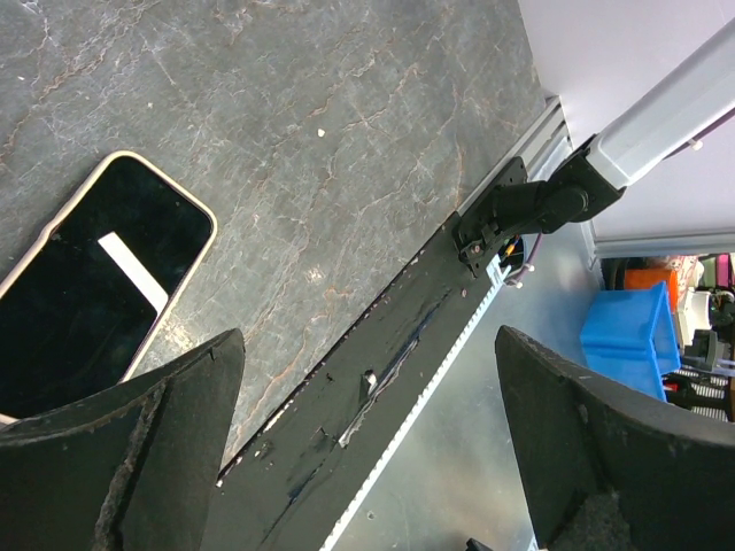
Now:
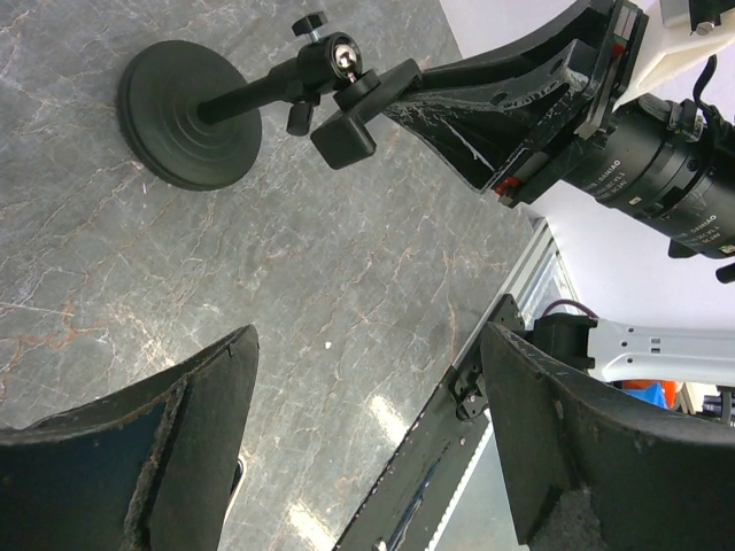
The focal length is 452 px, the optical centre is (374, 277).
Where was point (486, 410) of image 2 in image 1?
[489, 268]
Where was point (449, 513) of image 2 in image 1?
[446, 367]
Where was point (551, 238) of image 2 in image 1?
[563, 120]
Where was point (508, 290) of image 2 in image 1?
[518, 154]
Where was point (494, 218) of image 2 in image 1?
[507, 73]
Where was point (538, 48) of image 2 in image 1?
out of view
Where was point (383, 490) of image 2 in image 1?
[375, 318]
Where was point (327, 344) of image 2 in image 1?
[320, 132]
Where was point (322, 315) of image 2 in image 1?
[315, 95]
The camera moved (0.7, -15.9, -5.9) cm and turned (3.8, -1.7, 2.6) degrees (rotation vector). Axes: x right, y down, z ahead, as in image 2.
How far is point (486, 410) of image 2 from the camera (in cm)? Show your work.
In image 1: (489, 268)
Lens distortion: small
With the camera's turn undone = (489, 268) rotated by (-3.8, 1.7, -2.6) degrees = (504, 292)
Disparity in y = 292 − 410 = -118 px
Pixels from centre = 292 − 277 = 15 px
Depth = (focal length × move down − pixels from centre × move ahead) ÷ disparity = (452 × (-15.9) − 15 × (-5.9)) ÷ (-118) = (-7186.8 − (-88.5)) ÷ (-118) = -7098.3 ÷ (-118) = 60.2 cm
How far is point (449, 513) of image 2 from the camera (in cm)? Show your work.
In image 1: (446, 367)
Lens distortion: small
With the camera's turn undone = (446, 367) rotated by (-3.8, 1.7, -2.6) degrees = (466, 395)
Disparity in y = 395 − 513 = -118 px
Pixels from centre = 395 − 277 = 118 px
Depth = (focal length × move down − pixels from centre × move ahead) ÷ disparity = (452 × (-15.9) − 118 × (-5.9)) ÷ (-118) = (-7186.8 − (-696.2)) ÷ (-118) = -6490.6 ÷ (-118) = 55.0 cm
